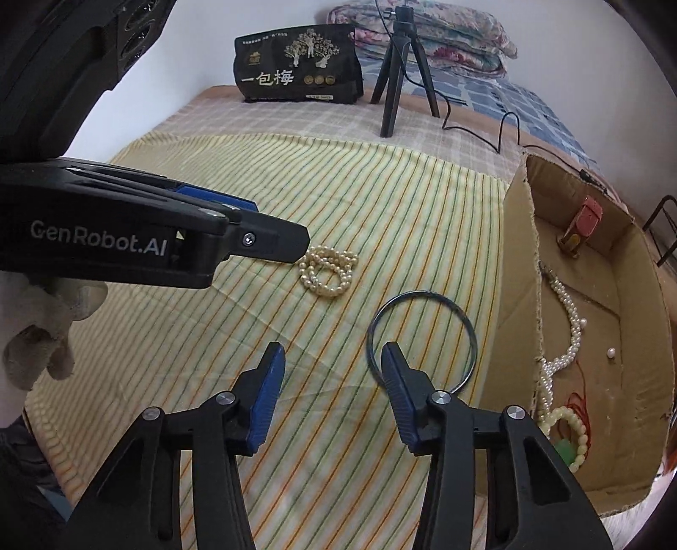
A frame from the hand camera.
For this image, determine the depth of the cardboard box at (519,263). [cm] Return JSON.

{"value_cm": 12.9}

Looking at this photo, is the spot at (273,154) or the spot at (234,434) farther from where the picture was taken? Return JSON.

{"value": "spot at (273,154)"}

Is the spot at (248,201) or the spot at (188,423) the nearer one? Return JSON.

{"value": "spot at (188,423)"}

